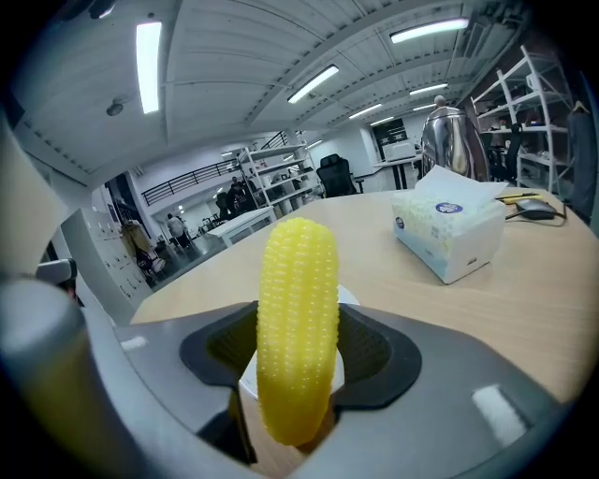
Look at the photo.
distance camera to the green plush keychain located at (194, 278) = no green plush keychain in this image
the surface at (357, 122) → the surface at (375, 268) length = 6.43 m
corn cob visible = yes
